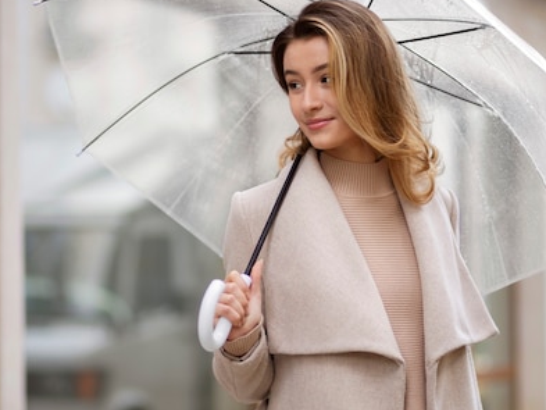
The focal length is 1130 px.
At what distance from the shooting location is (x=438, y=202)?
2.44m

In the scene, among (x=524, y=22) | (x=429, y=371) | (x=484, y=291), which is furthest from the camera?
(x=524, y=22)

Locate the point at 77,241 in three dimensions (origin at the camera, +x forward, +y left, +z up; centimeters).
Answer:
(819, 143, -26)

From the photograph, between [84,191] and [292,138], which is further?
[84,191]

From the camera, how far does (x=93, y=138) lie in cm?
272

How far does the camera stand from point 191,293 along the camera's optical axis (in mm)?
7994

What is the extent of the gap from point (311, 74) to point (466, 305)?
60 cm

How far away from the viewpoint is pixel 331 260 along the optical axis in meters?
2.22

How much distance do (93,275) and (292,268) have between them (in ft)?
20.1

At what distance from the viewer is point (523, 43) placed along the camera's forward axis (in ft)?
8.56

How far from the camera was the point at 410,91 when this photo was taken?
2298mm

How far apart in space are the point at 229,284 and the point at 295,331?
190mm

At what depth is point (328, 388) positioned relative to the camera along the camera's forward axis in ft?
7.18

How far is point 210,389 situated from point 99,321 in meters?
0.93

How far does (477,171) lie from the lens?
9.05 feet

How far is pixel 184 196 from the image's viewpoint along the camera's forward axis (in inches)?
106

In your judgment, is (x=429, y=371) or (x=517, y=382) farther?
(x=517, y=382)

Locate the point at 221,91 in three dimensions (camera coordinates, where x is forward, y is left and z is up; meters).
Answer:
(2.85, 0.13, 0.29)

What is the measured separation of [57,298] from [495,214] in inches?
226

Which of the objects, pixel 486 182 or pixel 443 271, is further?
pixel 486 182

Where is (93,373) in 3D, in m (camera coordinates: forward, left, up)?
(7.70, 1.23, -1.15)

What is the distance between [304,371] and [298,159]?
0.46 metres

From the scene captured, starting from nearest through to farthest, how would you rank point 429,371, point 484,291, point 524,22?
1. point 429,371
2. point 484,291
3. point 524,22
